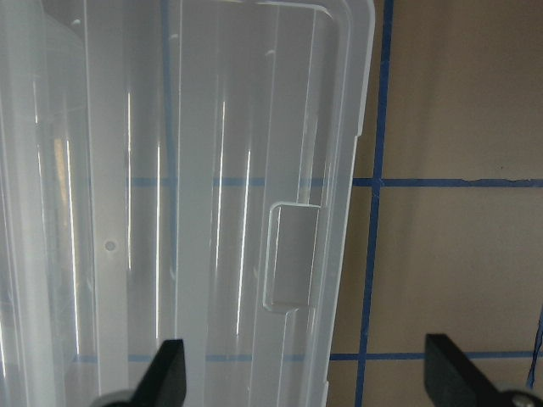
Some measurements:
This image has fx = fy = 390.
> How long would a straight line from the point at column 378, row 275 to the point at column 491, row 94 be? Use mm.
252
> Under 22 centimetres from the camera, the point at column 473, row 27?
no
